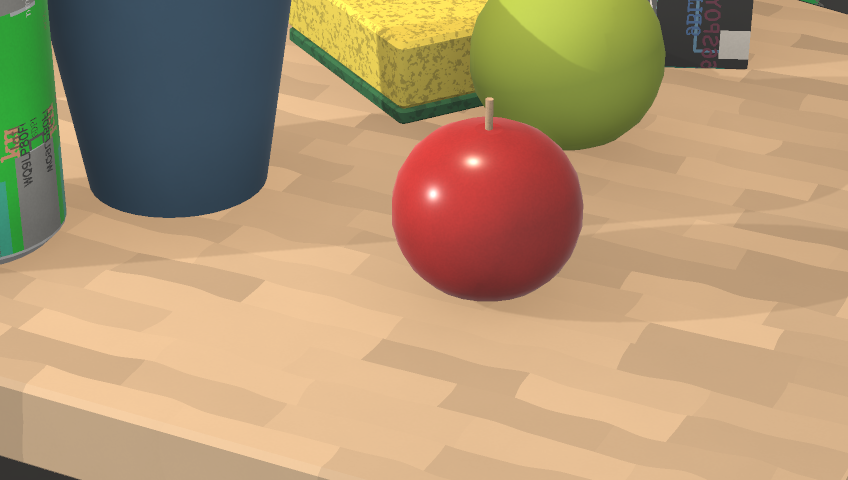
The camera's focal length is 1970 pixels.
Q: Could you estimate how far the sponge seen at <394, 51> is from the camera? Measure in cm. No need to be exact. Write numbers in words.
A: seventy-four centimetres
Q: I want to know how far the spot at pixel <826, 277> is from the camera. Measure in cm. No need to be exact. Write numbers in words.
A: sixty-five centimetres
Q: I'd like the distance from the camera to the spot at pixel <503, 450>. Measure in cm. No need to be exact. Write numbers in words.
A: fifty-six centimetres
Q: How far is the sponge seen at <394, 51> to the spot at pixel <189, 157>? Measure in cm. No need to be exact. Write numbers in words.
A: eleven centimetres
Q: does the spot at pixel <172, 67> sit further than 90 centimetres away from the lens
(yes/no)
A: no
